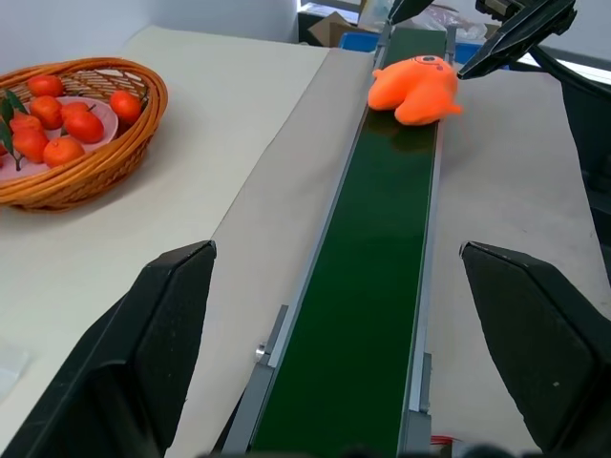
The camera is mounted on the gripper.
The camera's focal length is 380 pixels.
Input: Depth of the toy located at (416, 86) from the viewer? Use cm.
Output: About 36.7 centimeters
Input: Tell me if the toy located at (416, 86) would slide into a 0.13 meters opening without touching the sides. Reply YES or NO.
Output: YES
